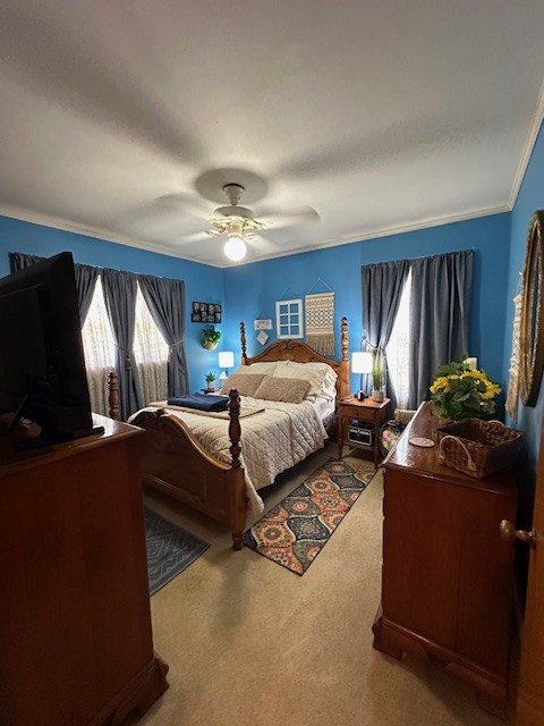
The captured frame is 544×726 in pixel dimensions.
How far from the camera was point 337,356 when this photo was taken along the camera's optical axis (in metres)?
3.94

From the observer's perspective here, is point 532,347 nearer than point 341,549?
Yes

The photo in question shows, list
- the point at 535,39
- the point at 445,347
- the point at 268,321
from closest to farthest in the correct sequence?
the point at 535,39 < the point at 445,347 < the point at 268,321

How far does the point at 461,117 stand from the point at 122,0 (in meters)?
1.68

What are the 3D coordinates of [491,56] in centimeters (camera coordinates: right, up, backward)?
(94, 131, -129)

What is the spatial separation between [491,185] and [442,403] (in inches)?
79.2

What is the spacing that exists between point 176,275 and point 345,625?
4.13 metres

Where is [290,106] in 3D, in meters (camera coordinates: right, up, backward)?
(0.10, 1.32, -1.55)

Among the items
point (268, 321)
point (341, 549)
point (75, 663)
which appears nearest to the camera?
point (75, 663)

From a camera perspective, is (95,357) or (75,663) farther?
(95,357)

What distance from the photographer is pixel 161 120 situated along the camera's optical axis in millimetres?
1638

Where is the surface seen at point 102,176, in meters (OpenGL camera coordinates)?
(-1.23, 1.36, -2.20)

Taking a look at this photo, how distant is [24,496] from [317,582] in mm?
1617

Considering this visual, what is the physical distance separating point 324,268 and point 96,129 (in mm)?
2793

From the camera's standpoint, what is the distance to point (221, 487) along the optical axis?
206 centimetres

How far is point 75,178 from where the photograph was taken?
87.3 inches

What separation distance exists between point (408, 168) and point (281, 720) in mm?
3075

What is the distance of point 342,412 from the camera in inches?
129

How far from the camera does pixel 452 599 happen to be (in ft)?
3.94

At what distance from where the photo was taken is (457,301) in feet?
9.93

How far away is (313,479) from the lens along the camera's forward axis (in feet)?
9.61

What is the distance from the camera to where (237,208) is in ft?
8.01

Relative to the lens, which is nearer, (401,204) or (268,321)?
(401,204)
